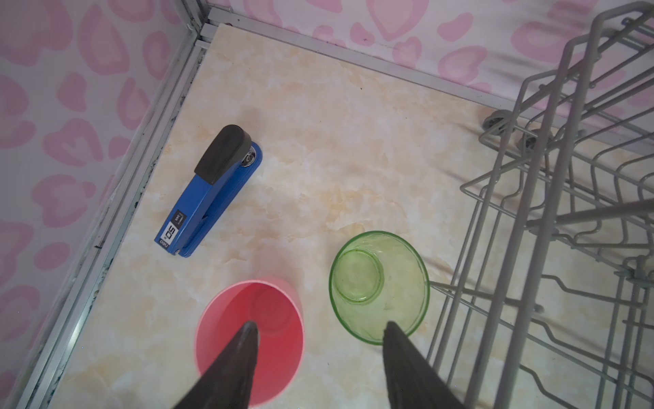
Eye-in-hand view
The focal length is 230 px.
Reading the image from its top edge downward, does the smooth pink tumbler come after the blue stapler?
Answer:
yes
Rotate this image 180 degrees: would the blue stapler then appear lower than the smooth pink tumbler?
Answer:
yes
